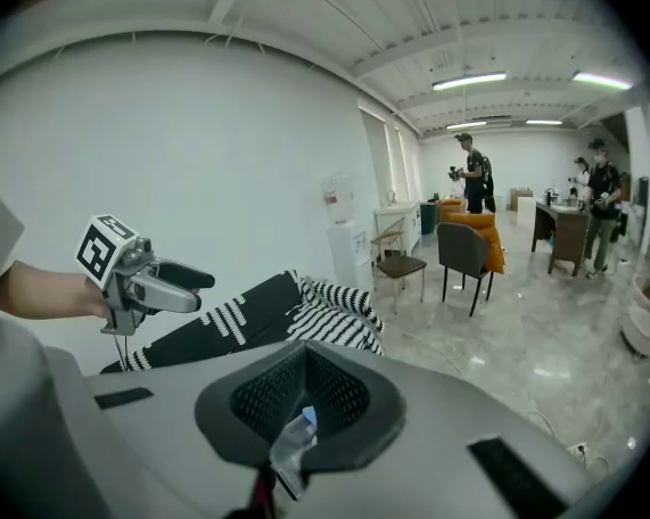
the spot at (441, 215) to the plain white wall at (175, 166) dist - 5.19 m
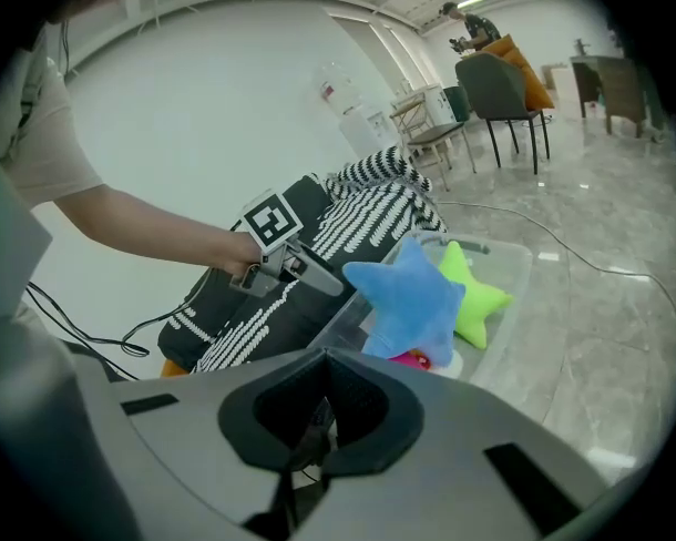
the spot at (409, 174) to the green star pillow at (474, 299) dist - 0.60 m
